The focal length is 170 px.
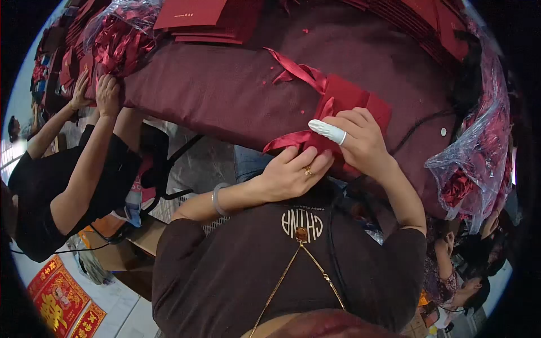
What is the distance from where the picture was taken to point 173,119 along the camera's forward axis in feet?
0.972

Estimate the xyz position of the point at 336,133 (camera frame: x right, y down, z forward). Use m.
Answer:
(0.091, -0.049, 0.203)

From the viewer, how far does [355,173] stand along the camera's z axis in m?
0.304

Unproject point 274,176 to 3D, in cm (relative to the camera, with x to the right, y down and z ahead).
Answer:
(1.4, 0.6, 26.0)

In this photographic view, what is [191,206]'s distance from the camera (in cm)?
34.0

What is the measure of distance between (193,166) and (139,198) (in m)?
0.582

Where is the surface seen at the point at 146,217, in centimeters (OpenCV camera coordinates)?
(-60.6, 22.9, 70.7)

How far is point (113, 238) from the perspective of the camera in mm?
517

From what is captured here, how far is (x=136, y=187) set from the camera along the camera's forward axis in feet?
1.940

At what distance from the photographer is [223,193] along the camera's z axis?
30.3 cm

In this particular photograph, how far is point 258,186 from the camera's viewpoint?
277 millimetres

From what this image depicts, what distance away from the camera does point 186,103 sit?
28.3cm

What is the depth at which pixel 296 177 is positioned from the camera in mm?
238
